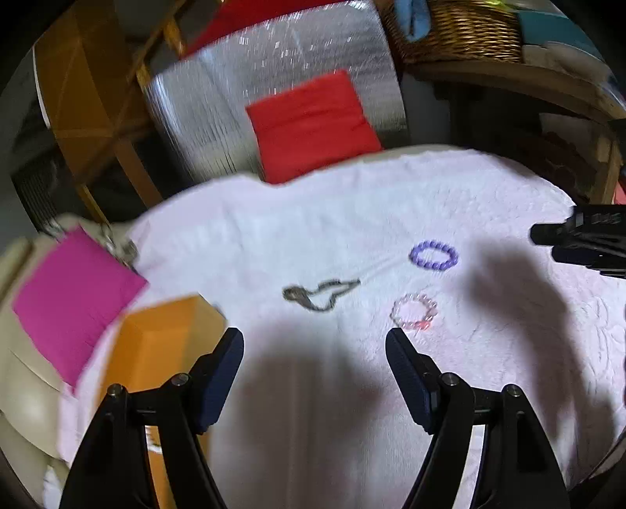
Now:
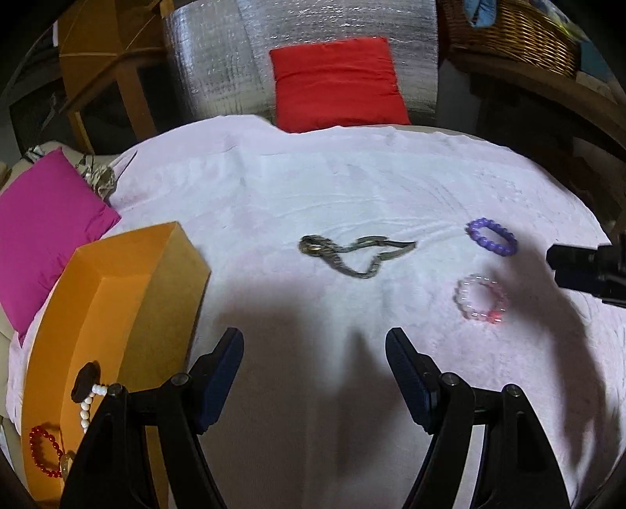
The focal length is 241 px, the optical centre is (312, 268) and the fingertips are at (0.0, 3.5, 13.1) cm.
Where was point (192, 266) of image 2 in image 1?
[213, 322]
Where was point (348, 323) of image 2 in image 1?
[314, 345]
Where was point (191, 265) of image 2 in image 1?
[212, 322]
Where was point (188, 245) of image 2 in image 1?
[209, 308]
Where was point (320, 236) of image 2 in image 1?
[296, 285]
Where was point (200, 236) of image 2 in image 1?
[216, 296]
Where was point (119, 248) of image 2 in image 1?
[159, 315]
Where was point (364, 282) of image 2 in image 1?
[325, 314]
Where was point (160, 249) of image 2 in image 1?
[190, 316]
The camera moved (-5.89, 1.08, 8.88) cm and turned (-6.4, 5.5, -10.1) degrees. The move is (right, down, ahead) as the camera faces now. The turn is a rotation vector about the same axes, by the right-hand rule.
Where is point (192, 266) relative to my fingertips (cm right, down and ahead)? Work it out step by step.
In image 1: (213, 322)
Lens distortion: too large to triangulate
Depth ~ 18.2 cm
Right of the camera ~ -9.9 cm
Down from the camera ~ -0.2 cm
From the fingertips = (right, down, depth) - fingertips = (-9.9, -0.2, 18.2) - (0.0, 3.5, 13.1) = (-9.9, -3.7, 5.1) cm
Between the fingers? no
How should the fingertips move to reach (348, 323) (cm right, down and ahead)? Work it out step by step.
In image 1: (314, 345)
Lens distortion: small
With the camera's turn undone = (314, 345) rotated by (6.4, -5.5, 10.1) degrees = (280, 314)
Disparity in x = 280 - 348 = -68 px
Pixels from centre = 280 - 312 = -32 px
Depth = (focal length * move right - pixels from centre * move ahead) / disparity = (241 * (-5.89) - (-32) * 8.88) / (-68) = (-1419.49 - (-284.16)) / (-68) = -1135.33 / (-68) = 16.7 cm
Right of the camera = (x - centre x) * depth / focal length = (348 - 312) * 16.7 / 241 = 2.5 cm
Down from the camera = (y - centre y) * depth / focal length = (323 - 268) * 16.7 / 241 = 3.8 cm
From the fingertips = (right, down, depth) - fingertips = (2.5, 3.8, 16.7) - (0.0, 3.5, 13.1) = (2.5, 0.3, 3.6) cm
Between the fingers? no
